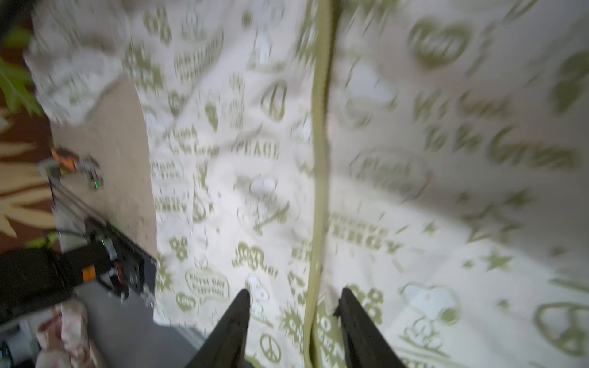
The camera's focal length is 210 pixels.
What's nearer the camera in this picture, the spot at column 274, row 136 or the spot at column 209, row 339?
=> Between the spot at column 274, row 136 and the spot at column 209, row 339, the one more in the foreground is the spot at column 209, row 339.
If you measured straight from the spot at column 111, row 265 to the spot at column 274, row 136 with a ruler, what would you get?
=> A string stretched from the spot at column 111, row 265 to the spot at column 274, row 136 would measure 40.2cm.
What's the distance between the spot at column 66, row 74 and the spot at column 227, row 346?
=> The real-world distance between the spot at column 66, row 74 and the spot at column 227, row 346 is approximately 40.2cm.
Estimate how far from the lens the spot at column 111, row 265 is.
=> From the viewpoint of this photo, the spot at column 111, row 265 is 36.8cm away.
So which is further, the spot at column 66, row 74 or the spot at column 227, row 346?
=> Of the pair the spot at column 66, row 74 and the spot at column 227, row 346, the one farther out is the spot at column 66, row 74.
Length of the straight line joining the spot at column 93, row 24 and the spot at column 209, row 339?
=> The distance from the spot at column 93, row 24 to the spot at column 209, row 339 is 38.1cm.
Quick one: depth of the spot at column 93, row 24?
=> The camera sees the spot at column 93, row 24 at a depth of 26.2cm.
